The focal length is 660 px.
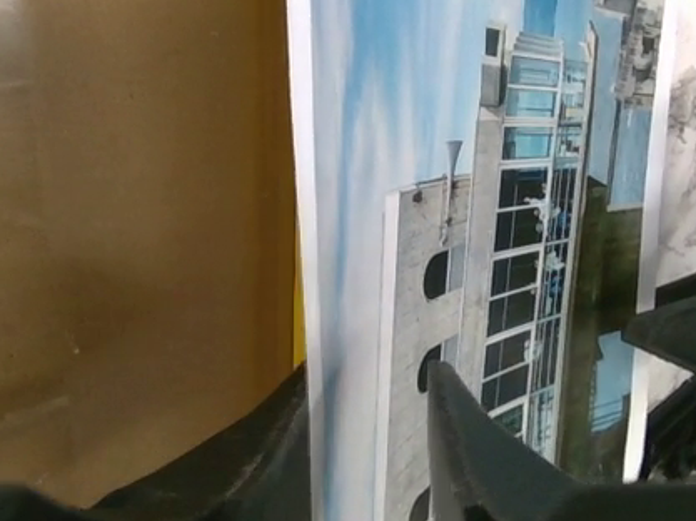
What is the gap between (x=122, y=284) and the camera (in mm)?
166

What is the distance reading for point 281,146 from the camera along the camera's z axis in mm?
189

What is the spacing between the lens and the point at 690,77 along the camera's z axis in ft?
1.181

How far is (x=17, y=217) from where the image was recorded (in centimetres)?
14.8

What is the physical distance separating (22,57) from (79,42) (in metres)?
0.012

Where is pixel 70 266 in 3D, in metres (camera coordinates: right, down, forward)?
(-0.064, 0.002, 0.157)

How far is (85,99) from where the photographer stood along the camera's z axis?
6.01 inches

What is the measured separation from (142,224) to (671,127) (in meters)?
0.307

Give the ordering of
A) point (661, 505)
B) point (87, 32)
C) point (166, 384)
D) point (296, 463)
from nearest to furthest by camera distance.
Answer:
point (661, 505)
point (296, 463)
point (87, 32)
point (166, 384)

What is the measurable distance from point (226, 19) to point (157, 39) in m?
0.020

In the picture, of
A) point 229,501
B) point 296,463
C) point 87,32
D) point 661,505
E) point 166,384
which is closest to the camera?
point 661,505

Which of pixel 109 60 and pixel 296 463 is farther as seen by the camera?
pixel 109 60

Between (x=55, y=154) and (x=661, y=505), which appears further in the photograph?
(x=55, y=154)

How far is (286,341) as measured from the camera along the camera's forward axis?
20.3 centimetres

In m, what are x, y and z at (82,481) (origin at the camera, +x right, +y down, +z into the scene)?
(-0.067, 0.056, 0.169)

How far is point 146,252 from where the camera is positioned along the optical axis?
0.169 metres

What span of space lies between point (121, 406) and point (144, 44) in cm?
9.0

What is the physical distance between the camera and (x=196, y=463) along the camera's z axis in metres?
0.088

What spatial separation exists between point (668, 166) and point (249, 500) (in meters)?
0.361

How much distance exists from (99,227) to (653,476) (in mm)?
423

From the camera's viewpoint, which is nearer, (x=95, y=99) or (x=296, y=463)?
(x=296, y=463)

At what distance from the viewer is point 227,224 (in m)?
0.182

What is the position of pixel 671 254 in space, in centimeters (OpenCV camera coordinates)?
(20.3, -0.4, 39.4)
